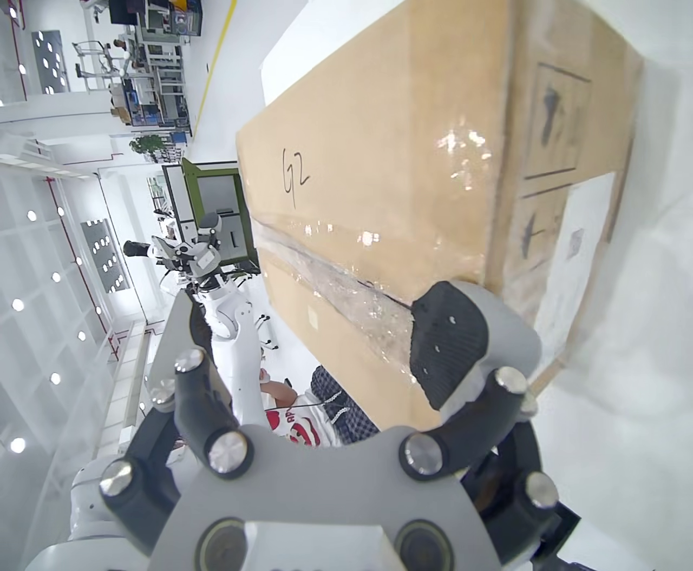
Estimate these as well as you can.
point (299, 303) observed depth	0.27 meters
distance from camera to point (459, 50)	0.07 meters
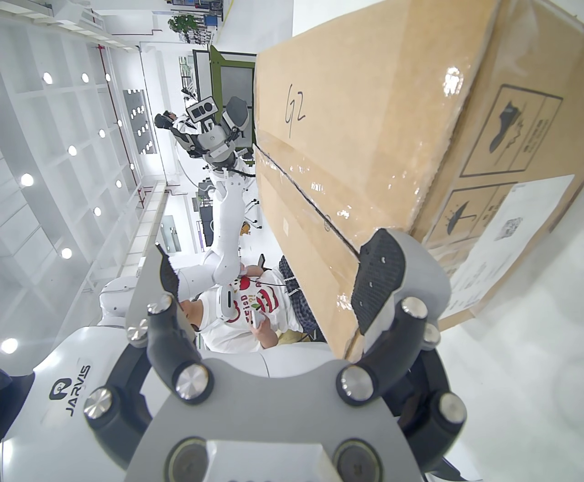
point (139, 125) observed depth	5.70 meters
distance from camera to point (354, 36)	0.10 meters
